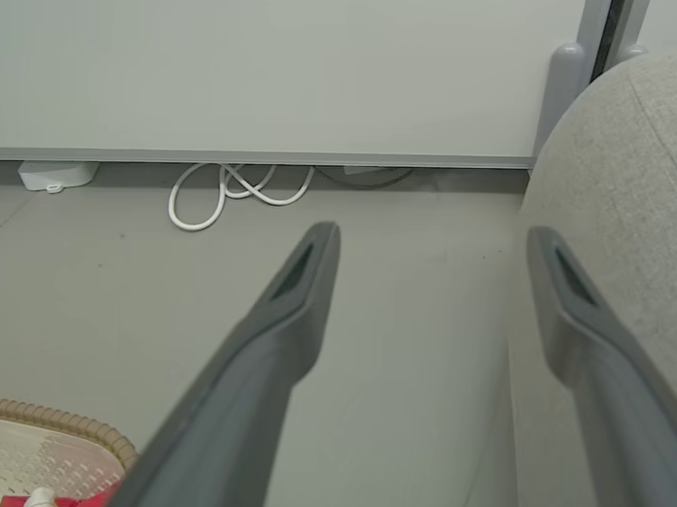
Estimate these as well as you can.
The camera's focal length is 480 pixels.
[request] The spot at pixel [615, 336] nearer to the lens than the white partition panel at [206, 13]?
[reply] yes
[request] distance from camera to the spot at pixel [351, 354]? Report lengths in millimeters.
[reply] 536 mm
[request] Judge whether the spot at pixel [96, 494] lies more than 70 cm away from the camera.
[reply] no
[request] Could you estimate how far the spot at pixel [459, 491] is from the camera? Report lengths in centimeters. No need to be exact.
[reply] 42 cm
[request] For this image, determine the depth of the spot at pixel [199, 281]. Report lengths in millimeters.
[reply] 635 mm
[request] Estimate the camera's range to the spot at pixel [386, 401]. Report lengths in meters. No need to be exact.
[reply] 0.49 m
